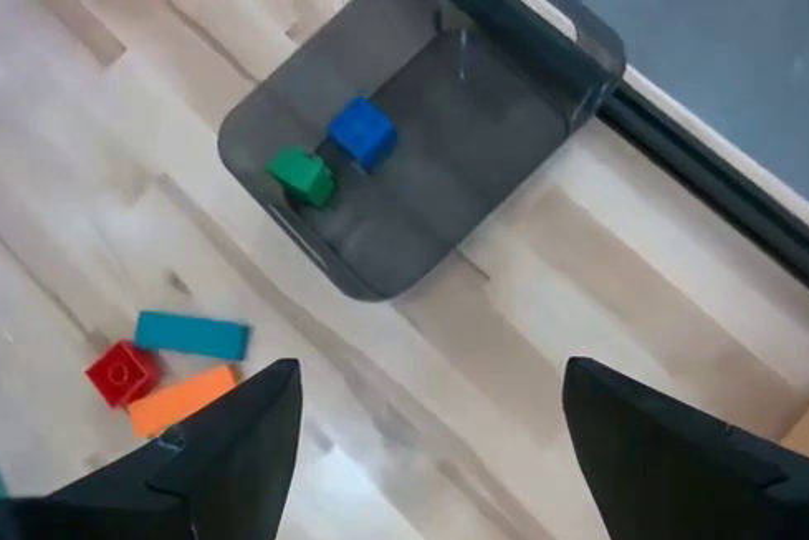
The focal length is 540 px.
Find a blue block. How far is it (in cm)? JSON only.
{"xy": [361, 135], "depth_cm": 34.5}
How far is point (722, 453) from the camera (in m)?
0.067
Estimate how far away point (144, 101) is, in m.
0.394
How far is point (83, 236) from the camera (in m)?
0.383
